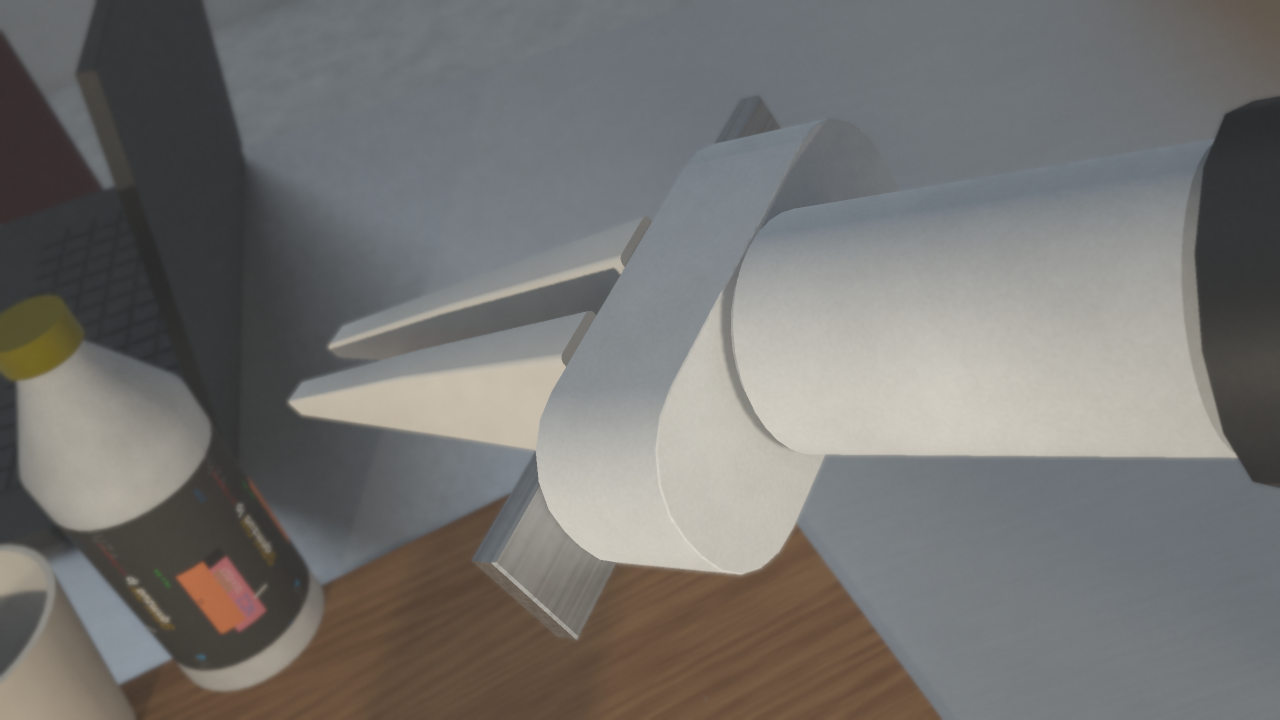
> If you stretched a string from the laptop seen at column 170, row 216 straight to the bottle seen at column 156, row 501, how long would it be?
about 17.6 centimetres
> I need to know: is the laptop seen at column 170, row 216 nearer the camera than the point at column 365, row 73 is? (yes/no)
yes
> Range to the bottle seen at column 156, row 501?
about 44.4 centimetres
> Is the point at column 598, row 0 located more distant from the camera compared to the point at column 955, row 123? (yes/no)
yes
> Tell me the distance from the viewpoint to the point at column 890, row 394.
about 17.5 centimetres
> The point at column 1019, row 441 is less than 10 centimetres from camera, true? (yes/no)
no
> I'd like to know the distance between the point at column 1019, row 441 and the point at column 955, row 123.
about 55.4 centimetres
